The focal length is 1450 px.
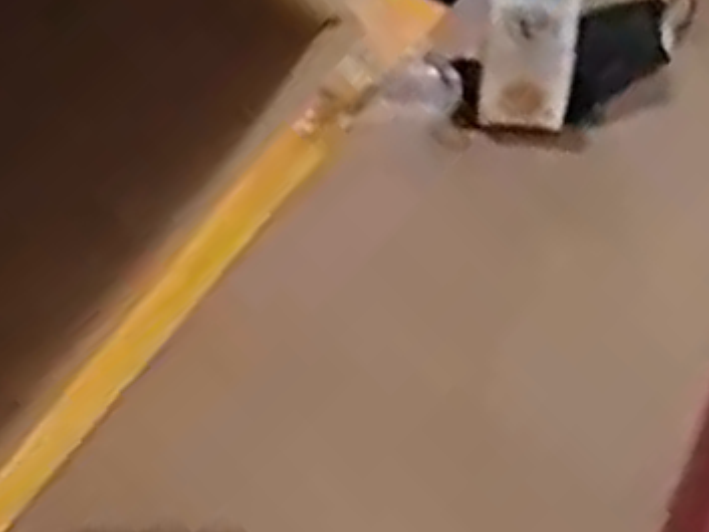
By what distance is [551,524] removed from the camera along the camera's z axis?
812mm

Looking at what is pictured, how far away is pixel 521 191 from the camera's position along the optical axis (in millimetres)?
867

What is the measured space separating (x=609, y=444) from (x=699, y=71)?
0.275 metres

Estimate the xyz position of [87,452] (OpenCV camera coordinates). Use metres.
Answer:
(-0.139, 0.098, 0.804)

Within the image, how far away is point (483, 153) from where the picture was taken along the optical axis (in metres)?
0.880

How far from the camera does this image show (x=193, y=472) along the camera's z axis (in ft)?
2.594

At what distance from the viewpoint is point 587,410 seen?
0.825 meters

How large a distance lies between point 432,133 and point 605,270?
0.132 meters

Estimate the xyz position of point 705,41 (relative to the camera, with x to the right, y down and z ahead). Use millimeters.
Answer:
(237, -152, 955)

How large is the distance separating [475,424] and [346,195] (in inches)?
5.81

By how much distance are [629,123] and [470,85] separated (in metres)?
0.113

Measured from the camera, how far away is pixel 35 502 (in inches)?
31.39

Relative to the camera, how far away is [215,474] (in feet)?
2.600

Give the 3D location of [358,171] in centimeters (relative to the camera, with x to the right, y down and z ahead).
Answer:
(0.3, -5.4, 84.1)

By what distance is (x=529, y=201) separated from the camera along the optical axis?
33.92 inches

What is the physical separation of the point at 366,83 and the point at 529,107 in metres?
0.115

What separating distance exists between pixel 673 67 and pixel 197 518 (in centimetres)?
42.1

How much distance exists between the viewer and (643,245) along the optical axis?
87.2 centimetres
